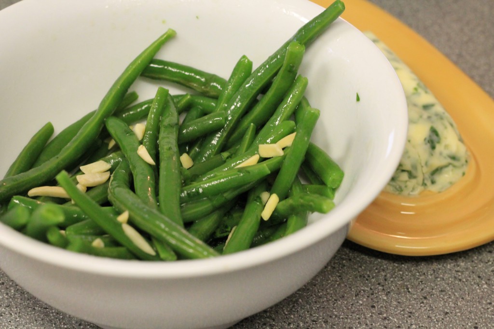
Judging by depth only, is the herb butter near <425, 139> nearer to the viewer than the slivered almond near <48, 192>? Reply YES or NO.
NO
Tell me how far into the scene the point at <185, 19> sits, measured from the camera. Give it in inches.
16.0
how far is the bright green bean near <170, 165> from the slivered almond near <48, 192> in real life
Give it in inches.
2.2
Give me the depth of the point at <41, 9>. Give it in inches.
15.3
What's the distance from my viewpoint to the bright green bean near <170, 165>, in inches?
13.4
Checking: how far is the point at <468, 166> from my camera right now, in inches?
17.7
I'm wondering how far the herb butter near <425, 139> is from the point at <244, 39>. Give it in inches.
4.8
Please tell me the depth of the point at <244, 39> as seen from the camera. Give it in inches.
16.0
